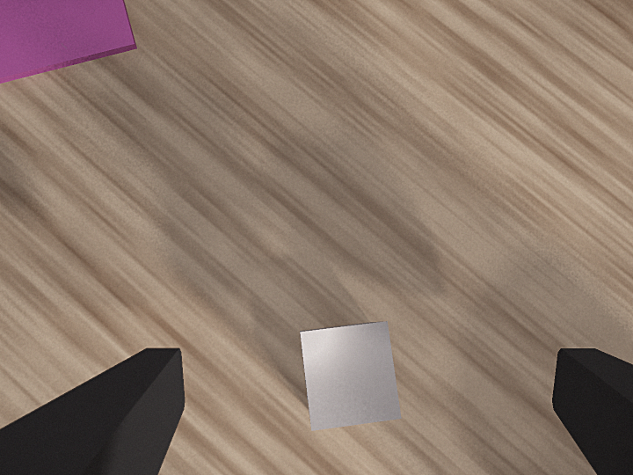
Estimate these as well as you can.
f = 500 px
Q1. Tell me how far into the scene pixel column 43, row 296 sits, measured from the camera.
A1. ~0.144 m

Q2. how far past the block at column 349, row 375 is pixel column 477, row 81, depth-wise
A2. ~0.045 m

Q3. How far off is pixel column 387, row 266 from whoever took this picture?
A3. ~0.150 m

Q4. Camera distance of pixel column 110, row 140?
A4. ~0.153 m

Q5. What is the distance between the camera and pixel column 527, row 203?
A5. ~0.155 m

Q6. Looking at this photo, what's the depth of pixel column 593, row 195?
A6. ~0.156 m

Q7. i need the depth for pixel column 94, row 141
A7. ~0.153 m

